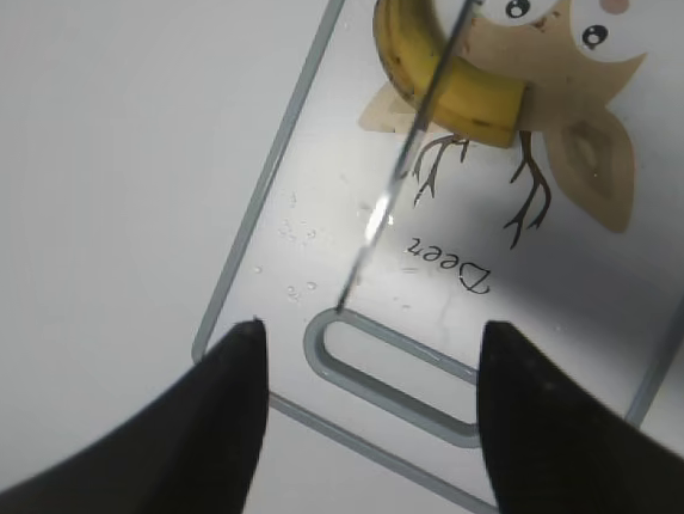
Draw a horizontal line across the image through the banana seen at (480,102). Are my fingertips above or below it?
below
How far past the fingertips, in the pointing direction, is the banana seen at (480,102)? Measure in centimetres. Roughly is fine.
16 centimetres
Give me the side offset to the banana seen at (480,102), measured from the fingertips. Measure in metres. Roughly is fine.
0.05 metres to the right
